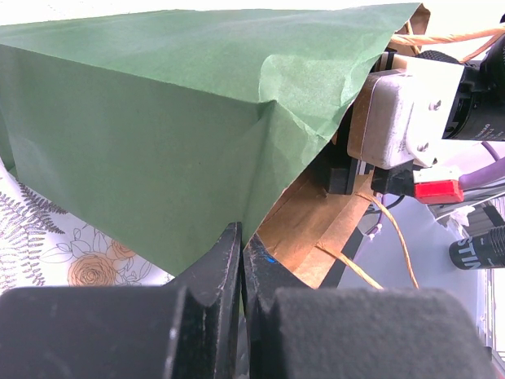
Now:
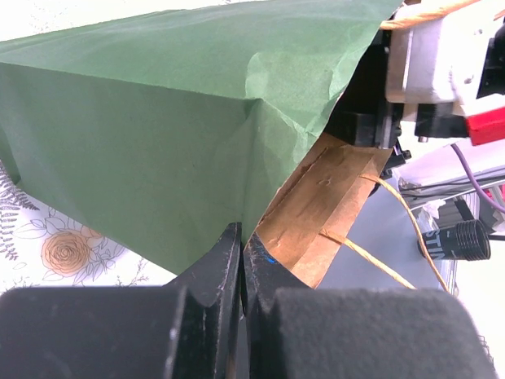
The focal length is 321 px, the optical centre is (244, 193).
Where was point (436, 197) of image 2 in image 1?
[465, 203]
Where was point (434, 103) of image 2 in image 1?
moved
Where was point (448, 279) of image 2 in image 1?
[486, 291]
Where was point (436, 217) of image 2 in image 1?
[466, 224]
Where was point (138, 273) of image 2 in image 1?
hidden
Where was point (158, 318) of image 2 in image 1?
on the gripper
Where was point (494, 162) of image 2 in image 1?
out of view
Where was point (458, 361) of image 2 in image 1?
on the gripper
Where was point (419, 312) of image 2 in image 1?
on the gripper
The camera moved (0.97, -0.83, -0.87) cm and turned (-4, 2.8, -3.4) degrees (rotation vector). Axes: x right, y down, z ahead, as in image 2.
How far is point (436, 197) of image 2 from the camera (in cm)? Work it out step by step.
In image 1: (465, 203)
Lens distortion: small
Without the rotation = (465, 203) rotated by (4, -2.8, 3.4) degrees = (442, 193)
Parallax in x = 442 - 436 = 6 px, too small to triangulate
Depth ≈ 76.9 cm
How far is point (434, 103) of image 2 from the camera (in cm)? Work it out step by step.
In image 1: it moved, so can't triangulate
Depth ≈ 14.9 cm
